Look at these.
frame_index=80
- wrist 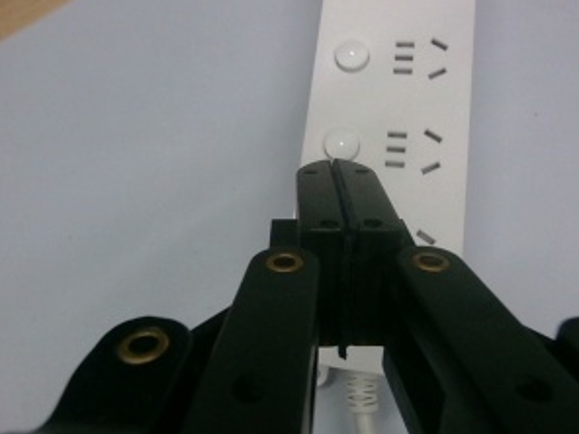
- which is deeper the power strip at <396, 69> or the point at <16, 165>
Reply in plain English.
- Checking the power strip at <396, 69> against the point at <16, 165>, the farther from the camera turns out to be the point at <16, 165>.
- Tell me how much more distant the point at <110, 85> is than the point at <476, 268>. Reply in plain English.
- From the viewpoint, the point at <110, 85> is farther than the point at <476, 268> by approximately 0.064 metres.
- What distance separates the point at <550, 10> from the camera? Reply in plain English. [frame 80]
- Measured from the camera, the point at <550, 10> is 0.210 metres away.
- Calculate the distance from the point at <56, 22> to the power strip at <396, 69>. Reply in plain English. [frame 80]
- The point at <56, 22> and the power strip at <396, 69> are 0.226 metres apart.
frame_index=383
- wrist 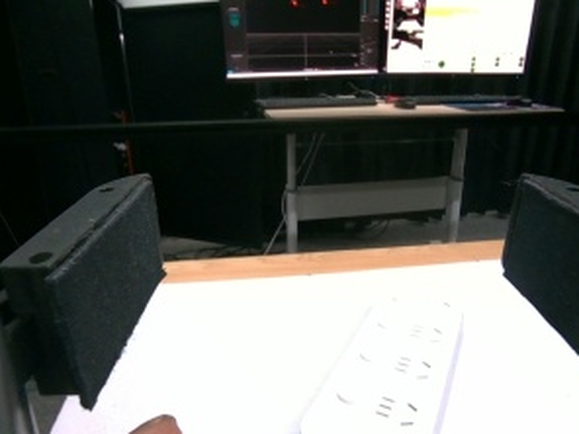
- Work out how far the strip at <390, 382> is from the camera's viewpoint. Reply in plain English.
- The z-distance from the camera to the strip at <390, 382> is 0.272 metres.
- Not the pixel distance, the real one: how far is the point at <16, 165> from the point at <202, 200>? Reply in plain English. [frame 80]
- Straight-line distance, the point at <16, 165> to the point at <202, 200>: 0.122 metres.
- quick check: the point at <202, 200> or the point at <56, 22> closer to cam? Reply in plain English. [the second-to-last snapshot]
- In the comparison between the point at <202, 200> and the point at <56, 22>, the closer to the camera is the point at <202, 200>.
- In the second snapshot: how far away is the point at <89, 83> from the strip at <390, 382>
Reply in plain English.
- The strip at <390, 382> and the point at <89, 83> sit about 1.454 metres from each other.
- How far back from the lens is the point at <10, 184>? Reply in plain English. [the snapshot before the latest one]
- The range from the camera to the point at <10, 184> is 0.252 metres.
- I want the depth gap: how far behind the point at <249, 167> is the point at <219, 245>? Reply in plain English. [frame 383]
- The point at <219, 245> is more remote from the camera than the point at <249, 167> by 0.308 metres.
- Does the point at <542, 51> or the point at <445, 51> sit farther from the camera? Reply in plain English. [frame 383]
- Ranking the point at <542, 51> and the point at <445, 51> by depth, the farther comes out as the point at <542, 51>.
